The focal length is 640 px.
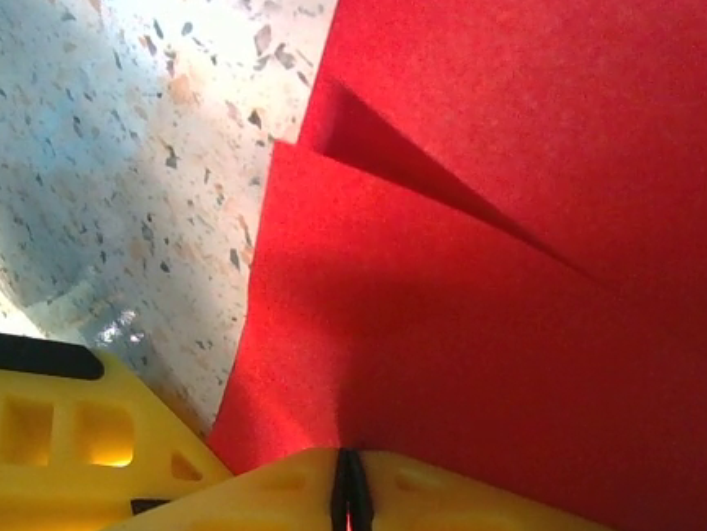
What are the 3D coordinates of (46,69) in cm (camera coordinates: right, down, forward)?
(-5.1, -3.2, 10.3)

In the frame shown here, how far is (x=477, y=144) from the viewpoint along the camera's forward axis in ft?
0.198

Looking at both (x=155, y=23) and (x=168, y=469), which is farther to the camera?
(x=168, y=469)

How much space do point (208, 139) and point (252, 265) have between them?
0.71 inches

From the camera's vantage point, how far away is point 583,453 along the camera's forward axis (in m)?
0.067

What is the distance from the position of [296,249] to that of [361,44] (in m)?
0.028

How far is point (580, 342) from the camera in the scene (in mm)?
62

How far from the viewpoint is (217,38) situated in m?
0.075

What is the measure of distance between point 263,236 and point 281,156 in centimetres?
1.3

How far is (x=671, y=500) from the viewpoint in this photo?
6.3 cm

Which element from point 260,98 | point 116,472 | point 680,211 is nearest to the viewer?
point 680,211

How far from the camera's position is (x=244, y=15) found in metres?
0.071

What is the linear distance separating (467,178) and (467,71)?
0.41 inches

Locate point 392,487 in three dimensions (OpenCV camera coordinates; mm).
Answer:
(5, 26, 76)

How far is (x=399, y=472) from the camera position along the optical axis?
0.080m

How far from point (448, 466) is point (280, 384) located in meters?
0.028

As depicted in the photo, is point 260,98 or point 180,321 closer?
point 260,98

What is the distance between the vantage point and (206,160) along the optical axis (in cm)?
8.7

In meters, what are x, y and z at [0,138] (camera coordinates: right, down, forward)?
(-0.070, -0.025, 0.124)

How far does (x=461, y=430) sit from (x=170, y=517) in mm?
34

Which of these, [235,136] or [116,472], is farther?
[116,472]

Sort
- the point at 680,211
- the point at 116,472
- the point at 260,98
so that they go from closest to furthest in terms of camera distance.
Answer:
the point at 680,211 < the point at 260,98 < the point at 116,472

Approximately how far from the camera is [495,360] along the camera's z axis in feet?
0.225
